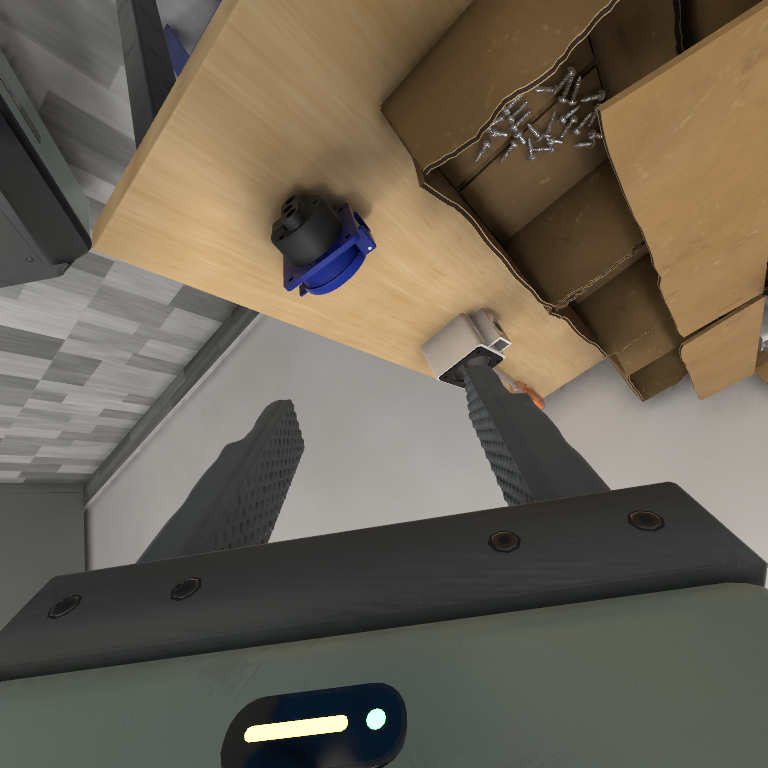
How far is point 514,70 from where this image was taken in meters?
0.165

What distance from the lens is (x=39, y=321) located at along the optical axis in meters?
1.103

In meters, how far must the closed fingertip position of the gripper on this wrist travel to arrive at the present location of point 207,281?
0.156

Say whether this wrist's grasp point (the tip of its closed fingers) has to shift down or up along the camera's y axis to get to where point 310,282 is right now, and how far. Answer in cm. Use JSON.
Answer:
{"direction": "up", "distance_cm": 6.8}

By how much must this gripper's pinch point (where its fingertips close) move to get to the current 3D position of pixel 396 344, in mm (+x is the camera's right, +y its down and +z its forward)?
(13, -47, 216)

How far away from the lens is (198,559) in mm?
75

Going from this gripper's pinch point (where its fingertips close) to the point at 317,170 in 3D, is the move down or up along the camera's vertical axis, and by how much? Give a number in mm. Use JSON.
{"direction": "up", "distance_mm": 127}

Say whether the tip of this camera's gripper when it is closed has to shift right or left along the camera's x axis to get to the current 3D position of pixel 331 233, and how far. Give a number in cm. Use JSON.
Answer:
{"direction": "left", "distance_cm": 2.7}

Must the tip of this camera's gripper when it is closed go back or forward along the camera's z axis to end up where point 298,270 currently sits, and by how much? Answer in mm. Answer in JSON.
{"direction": "forward", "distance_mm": 52}

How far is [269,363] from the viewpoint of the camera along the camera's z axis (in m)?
1.159

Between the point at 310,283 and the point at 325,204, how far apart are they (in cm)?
4.3

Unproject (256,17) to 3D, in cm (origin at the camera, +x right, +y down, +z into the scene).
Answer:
(-5.1, -14.7, 17.4)

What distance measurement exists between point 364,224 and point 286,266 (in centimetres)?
5.1

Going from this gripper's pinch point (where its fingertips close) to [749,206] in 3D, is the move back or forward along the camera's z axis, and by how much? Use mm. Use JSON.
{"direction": "forward", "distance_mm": 19}

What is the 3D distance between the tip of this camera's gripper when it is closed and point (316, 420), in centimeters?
83.5

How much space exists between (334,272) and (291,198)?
4.8cm

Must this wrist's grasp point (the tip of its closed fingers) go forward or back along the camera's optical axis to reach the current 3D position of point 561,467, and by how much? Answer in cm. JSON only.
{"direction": "back", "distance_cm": 8.7}

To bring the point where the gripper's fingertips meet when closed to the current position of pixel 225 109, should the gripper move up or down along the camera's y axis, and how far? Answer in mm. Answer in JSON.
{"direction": "up", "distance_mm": 135}

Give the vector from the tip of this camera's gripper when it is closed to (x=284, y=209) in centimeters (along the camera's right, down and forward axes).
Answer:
(-5.3, -10.5, 4.8)

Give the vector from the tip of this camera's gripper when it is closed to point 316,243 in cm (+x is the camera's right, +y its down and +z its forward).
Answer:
(-3.4, -8.4, 4.2)
